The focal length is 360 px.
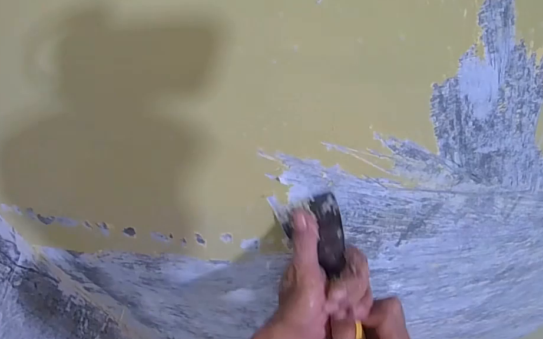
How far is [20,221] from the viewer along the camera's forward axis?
18.33 inches

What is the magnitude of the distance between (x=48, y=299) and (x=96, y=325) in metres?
0.206

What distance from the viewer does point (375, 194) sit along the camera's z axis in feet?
1.078

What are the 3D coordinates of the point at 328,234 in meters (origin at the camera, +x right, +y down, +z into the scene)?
(0.054, 0.062, 0.336)

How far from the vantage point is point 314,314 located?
0.324m

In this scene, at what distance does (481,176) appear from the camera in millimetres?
301

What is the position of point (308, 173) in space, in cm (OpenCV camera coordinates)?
(3.1, 0.4, 30.9)

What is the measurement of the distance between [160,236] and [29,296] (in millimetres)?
355

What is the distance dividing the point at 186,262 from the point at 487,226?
15.43 inches

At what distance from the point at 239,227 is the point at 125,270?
273mm

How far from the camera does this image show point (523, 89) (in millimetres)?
221

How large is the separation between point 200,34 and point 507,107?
23.4cm

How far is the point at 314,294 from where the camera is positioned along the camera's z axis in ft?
1.052

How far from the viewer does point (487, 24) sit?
185 millimetres

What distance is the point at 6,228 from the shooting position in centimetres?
47.5

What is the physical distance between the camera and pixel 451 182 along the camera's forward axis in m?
0.309

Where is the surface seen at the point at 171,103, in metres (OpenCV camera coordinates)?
(-0.075, -0.049, 0.262)
